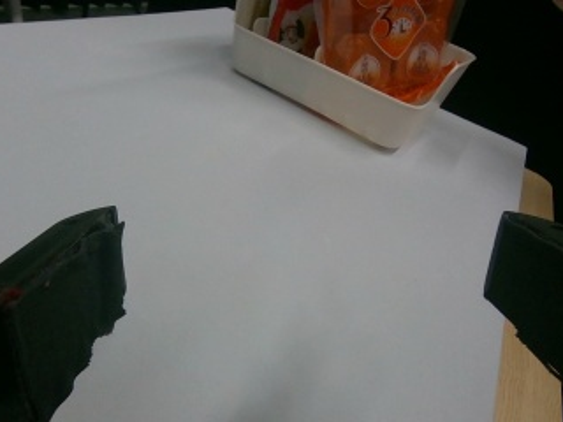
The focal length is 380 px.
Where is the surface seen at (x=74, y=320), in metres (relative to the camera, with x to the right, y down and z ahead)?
(-0.037, 0.019, 0.066)

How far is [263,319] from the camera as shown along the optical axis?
0.192 m

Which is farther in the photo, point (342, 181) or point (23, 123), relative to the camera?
point (342, 181)

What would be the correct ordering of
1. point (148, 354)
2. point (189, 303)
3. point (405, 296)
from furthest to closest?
point (405, 296) → point (189, 303) → point (148, 354)

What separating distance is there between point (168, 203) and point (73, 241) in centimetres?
17.2

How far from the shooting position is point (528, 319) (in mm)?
78

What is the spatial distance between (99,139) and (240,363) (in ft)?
0.614

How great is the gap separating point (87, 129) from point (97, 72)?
99 millimetres

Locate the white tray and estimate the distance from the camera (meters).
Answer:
(354, 94), 0.357 meters

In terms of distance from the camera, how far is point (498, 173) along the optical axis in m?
0.421

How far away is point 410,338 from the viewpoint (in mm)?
210

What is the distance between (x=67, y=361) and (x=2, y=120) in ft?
0.840

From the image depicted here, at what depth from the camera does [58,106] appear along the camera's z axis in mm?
283

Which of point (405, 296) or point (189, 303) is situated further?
point (405, 296)

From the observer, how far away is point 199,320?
0.594ft

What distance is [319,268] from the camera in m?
0.231

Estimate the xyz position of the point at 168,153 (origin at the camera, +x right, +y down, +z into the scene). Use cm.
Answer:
(-8.3, -4.2, 27.6)

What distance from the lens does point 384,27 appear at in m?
0.350
